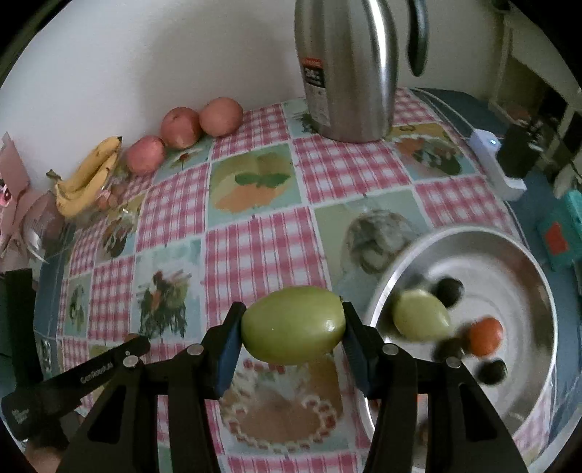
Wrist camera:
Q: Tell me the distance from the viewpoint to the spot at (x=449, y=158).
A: I'd estimate 0.229 meters.
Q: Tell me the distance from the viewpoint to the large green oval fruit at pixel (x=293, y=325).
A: I'd estimate 0.094 meters.
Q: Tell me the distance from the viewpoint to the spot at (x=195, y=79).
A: I'd estimate 0.279 meters.
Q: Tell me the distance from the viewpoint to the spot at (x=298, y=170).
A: I'd estimate 0.261 meters.
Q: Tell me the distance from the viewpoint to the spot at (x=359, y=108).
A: I'd estimate 0.223 meters.
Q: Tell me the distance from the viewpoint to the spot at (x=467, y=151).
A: I'd estimate 0.229 meters.
